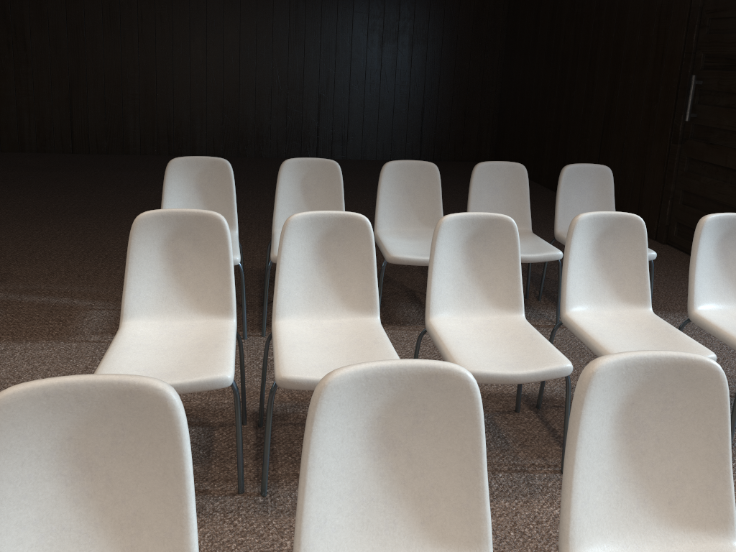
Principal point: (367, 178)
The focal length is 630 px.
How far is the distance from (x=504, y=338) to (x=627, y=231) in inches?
31.1

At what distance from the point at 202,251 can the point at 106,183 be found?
4.74m

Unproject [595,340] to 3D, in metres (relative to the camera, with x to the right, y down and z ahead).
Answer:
(0.89, 0.63, 2.47)

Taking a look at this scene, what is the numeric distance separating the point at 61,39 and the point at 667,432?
828 cm

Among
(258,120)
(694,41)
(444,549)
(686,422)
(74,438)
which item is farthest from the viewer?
(258,120)

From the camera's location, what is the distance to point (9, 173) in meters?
6.93

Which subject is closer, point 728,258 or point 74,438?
point 74,438

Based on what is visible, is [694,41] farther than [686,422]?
Yes

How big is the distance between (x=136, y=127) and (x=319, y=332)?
6.67 metres

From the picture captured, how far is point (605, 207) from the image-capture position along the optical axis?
4068mm

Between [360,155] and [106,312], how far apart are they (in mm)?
5657

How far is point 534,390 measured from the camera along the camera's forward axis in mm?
2984

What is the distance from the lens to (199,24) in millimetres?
8212

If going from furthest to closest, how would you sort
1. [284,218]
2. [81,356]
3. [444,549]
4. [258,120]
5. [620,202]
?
[258,120]
[620,202]
[284,218]
[81,356]
[444,549]

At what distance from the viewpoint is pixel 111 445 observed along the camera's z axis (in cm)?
124

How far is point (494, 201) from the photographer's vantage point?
3.97 meters

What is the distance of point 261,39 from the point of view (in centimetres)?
839

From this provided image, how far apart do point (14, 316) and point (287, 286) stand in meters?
1.93

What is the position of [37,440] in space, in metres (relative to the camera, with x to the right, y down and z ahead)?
(-0.63, 0.50, 1.20)

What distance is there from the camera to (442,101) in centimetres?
901

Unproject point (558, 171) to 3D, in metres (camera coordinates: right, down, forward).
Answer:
(2.24, -0.09, 7.39)

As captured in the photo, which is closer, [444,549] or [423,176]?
[444,549]

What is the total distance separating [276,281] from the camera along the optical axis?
2475 mm
